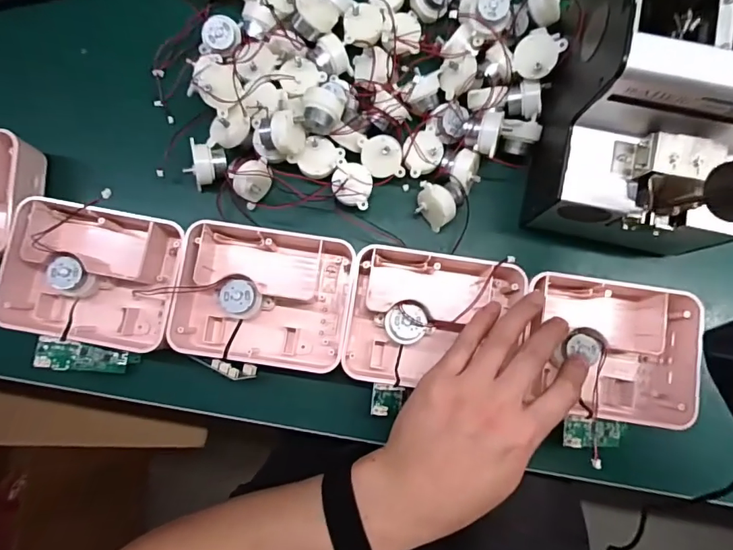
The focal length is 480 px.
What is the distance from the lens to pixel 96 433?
647 millimetres

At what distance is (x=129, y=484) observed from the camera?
1061mm

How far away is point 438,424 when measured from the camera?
299 mm

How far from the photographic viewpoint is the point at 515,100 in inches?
15.45

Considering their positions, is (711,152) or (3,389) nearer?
(711,152)

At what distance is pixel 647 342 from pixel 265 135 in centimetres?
33.5

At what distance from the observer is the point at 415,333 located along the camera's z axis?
353mm

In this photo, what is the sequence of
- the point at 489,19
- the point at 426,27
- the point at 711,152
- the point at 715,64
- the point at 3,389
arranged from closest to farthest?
the point at 715,64 → the point at 711,152 → the point at 489,19 → the point at 426,27 → the point at 3,389

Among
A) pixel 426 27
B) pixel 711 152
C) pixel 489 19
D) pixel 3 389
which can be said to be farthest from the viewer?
pixel 3 389

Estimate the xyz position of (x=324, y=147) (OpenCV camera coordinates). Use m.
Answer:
(-0.033, -0.100, 0.383)

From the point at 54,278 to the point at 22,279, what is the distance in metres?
0.044

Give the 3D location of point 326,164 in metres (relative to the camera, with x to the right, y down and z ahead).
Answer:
(-0.032, -0.087, 0.382)

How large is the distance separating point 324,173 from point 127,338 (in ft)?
0.661

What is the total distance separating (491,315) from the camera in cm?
34.4

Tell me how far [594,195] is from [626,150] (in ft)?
0.120

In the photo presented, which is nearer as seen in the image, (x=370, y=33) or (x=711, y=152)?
(x=711, y=152)

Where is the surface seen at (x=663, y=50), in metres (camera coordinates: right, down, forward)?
(0.164, -0.123, 0.269)

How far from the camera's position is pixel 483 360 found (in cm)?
32.0

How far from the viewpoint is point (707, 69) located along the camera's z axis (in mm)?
268

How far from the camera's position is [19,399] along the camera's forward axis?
2.014 feet

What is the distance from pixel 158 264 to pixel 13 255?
0.100 metres

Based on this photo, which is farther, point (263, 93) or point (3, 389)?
point (3, 389)

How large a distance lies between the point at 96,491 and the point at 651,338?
42.20 inches
